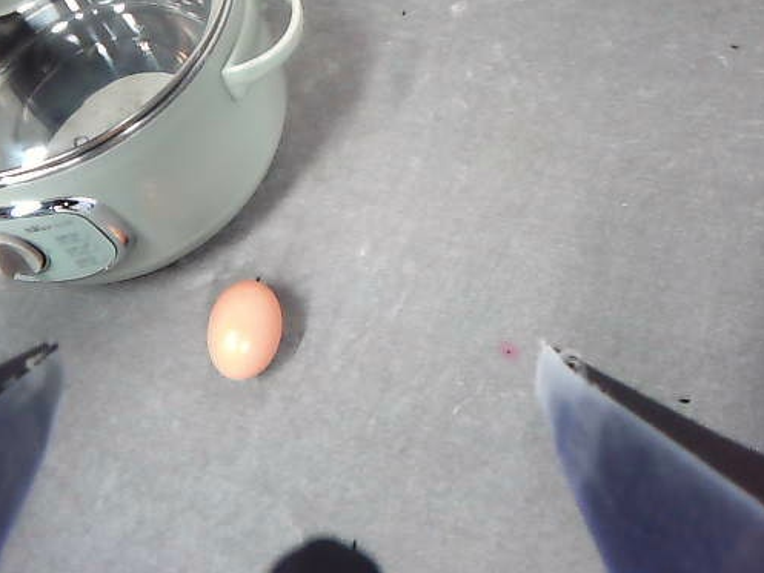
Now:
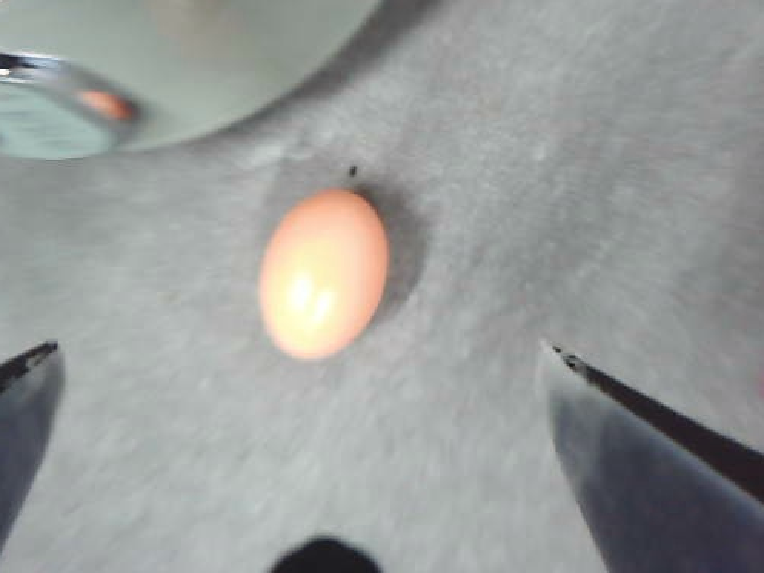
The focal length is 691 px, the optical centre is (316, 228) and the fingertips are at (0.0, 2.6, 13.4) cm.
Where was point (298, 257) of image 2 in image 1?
[229, 319]
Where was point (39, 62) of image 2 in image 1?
[85, 202]
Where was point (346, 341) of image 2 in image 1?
[263, 370]
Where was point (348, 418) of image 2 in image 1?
[270, 424]
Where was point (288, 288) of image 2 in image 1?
[223, 340]
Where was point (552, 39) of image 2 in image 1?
[359, 194]
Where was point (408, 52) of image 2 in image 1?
[281, 212]
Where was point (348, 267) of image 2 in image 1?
[259, 317]
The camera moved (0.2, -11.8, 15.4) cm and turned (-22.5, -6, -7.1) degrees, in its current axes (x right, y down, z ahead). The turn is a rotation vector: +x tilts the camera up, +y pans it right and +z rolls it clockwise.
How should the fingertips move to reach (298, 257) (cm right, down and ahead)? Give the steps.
In image 1: (229, 319)
Lens distortion: small
Without the rotation = (229, 319) rotated by (22.5, 6, 7.1) degrees = (308, 36)
Shift in y = 36 - 257 = -221 px
Pixels from centre = 36 - 228 = -192 px
Depth = (focal length * move down - pixels from centre * move ahead) / shift = (691 * (-11.8) - (-192) * 15.4) / (-221) = (-8153.8 - (-2956.8)) / (-221) = -5197 / (-221) = 23.5 cm
Right of the camera = (x - centre x) * depth / focal length = (298 - 316) * 23.5 / 691 = -0.6 cm
Down from the camera = (y - centre y) * depth / focal length = (257 - 228) * 23.5 / 691 = 1.0 cm
From the fingertips = (right, down, depth) - fingertips = (-0.6, 1.0, 23.5) - (0.0, 2.6, 13.4) = (-0.6, -1.6, 10.1) cm
Would closing now pinch that exact spot? no
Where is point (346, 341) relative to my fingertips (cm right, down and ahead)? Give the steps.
In image 1: (263, 370)
Lens distortion: small
Without the rotation = (263, 370) rotated by (22.5, 6, 7.1) degrees = (336, 92)
Shift in y = 92 - 341 = -249 px
Pixels from centre = 92 - 228 = -136 px
Depth = (focal length * move down - pixels from centre * move ahead) / shift = (691 * (-11.8) - (-136) * 15.4) / (-249) = (-8153.8 - (-2094.4)) / (-249) = -6059.4 / (-249) = 24.3 cm
Right of the camera = (x - centre x) * depth / focal length = (346 - 316) * 24.3 / 691 = 1.1 cm
Down from the camera = (y - centre y) * depth / focal length = (341 - 228) * 24.3 / 691 = 4.0 cm
From the fingertips = (right, down, depth) - fingertips = (1.1, 4.0, 24.3) - (0.0, 2.6, 13.4) = (1.1, 1.4, 10.9) cm
Would closing now pinch that exact spot? no
